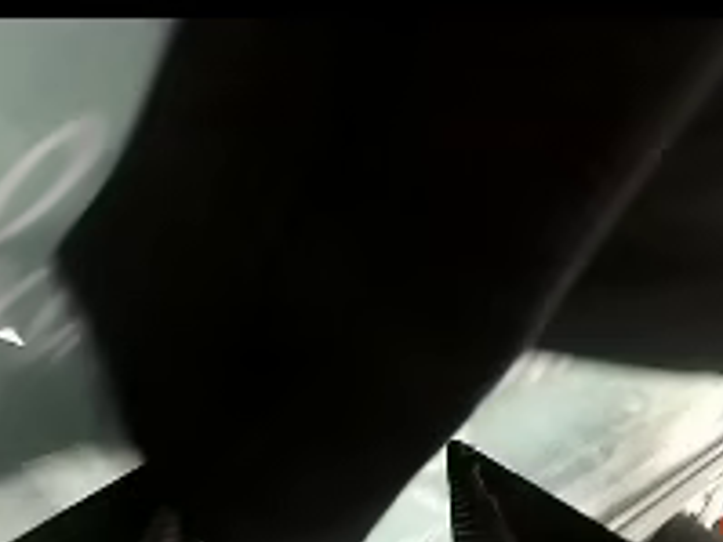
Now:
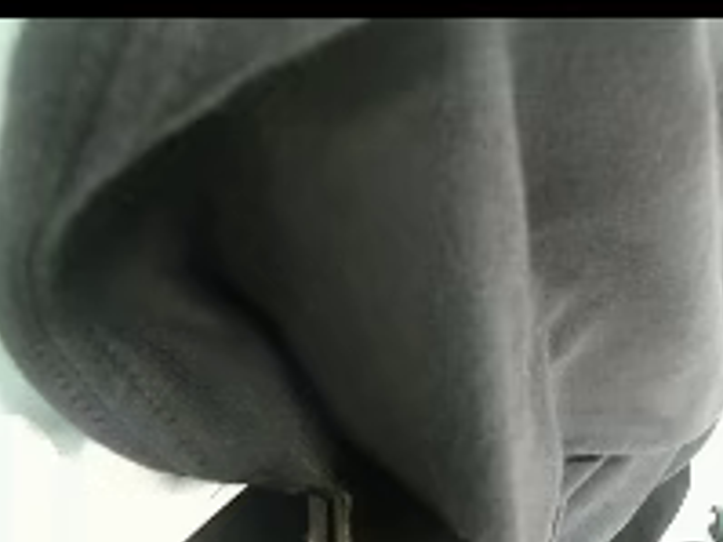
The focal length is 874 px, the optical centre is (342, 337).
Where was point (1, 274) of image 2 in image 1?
out of view
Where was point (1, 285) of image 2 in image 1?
out of view
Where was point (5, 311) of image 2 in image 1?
out of view
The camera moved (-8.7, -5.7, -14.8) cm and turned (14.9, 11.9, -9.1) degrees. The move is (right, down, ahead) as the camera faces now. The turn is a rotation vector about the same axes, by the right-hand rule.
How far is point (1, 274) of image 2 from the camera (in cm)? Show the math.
Same point in image 1: out of view, so can't triangulate
Depth by eye: about 11.8 cm
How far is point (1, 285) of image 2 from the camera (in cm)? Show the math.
Same point in image 1: out of view, so can't triangulate
Depth by eye: about 11.8 cm
